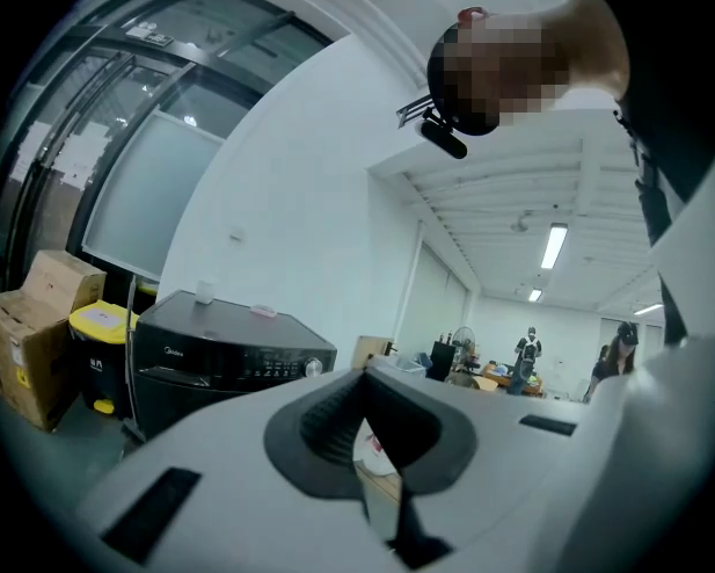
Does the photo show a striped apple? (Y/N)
N
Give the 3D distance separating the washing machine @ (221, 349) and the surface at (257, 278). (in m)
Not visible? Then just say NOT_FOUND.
0.84 metres
